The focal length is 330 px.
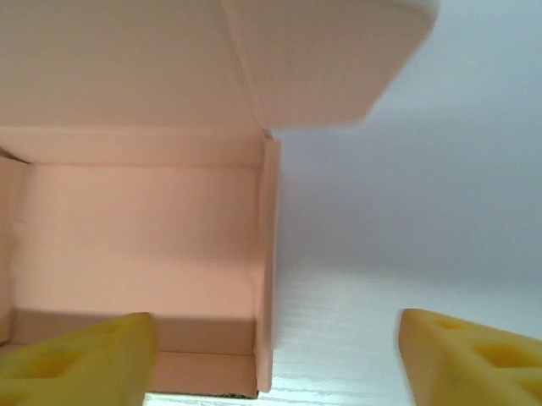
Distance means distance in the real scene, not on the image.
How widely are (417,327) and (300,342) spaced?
95mm

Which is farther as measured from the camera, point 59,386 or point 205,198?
point 205,198

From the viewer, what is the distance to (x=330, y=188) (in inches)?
6.93

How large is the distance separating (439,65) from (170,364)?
0.21 metres

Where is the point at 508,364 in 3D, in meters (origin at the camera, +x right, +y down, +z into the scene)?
(0.052, 0.036, 0.072)

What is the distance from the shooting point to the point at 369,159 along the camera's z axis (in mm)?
177

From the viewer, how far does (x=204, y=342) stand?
0.17 metres

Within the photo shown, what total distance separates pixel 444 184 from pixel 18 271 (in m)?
0.23

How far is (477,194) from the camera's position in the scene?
17.2 cm

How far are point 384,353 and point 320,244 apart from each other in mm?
62

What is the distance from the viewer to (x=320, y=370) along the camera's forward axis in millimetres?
165

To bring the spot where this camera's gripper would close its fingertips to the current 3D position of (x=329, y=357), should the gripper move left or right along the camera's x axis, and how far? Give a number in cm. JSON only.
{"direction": "right", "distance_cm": 2.7}

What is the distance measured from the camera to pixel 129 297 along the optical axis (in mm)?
173

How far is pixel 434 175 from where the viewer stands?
6.88 inches

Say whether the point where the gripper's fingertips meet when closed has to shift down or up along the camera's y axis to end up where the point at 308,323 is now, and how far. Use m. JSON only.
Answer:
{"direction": "down", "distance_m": 0.026}

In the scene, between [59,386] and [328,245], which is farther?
[328,245]

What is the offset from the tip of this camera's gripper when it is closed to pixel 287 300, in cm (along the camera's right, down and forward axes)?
(0.7, 1.5, 7.6)

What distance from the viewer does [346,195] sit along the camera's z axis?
0.17 metres

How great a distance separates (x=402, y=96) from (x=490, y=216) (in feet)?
0.26

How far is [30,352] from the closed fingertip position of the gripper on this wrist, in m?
0.06

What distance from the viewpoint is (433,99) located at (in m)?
0.18

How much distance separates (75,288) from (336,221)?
0.469 feet

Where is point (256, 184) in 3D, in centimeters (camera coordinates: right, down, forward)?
(-0.9, -0.9, 17.7)

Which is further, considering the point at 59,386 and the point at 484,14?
the point at 484,14

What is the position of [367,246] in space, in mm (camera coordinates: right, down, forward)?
(49, 23, 171)
